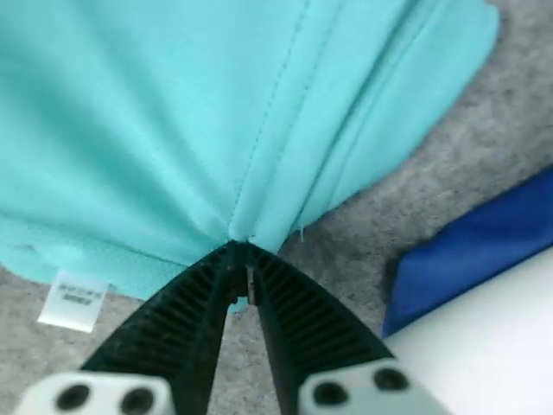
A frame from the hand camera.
Between the cloth seen at (216, 112) and the white label seen at (76, 300), which is further from where the shot was taken?
Answer:
white label
From where this photo was taken, how far away is the spot at pixel (496, 107)? Give it in m.
Answer:
0.111
I need the actual distance from the white label seen at (76, 300) to the cloth seen at (216, 112), not the on-screen one. Give it in m.
Answer:
0.093
